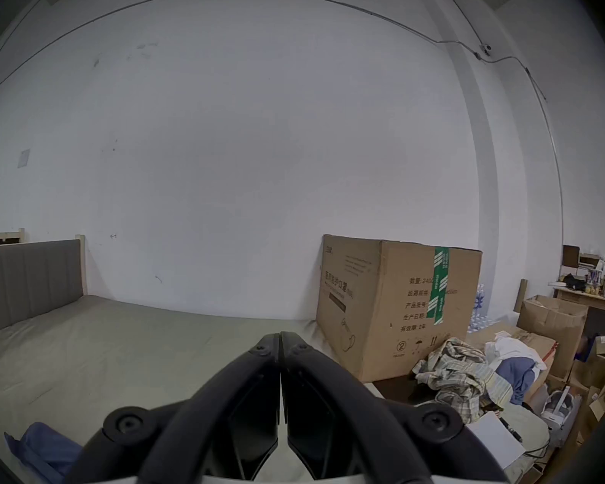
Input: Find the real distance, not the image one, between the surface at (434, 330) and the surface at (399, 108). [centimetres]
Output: 140.8 cm
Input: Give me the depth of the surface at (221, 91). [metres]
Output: 1.044 m
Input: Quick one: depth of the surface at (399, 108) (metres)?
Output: 1.259 m
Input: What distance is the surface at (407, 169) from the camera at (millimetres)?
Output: 1289 mm
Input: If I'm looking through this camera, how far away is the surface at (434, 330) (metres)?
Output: 0.677 m
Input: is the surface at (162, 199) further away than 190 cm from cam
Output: no
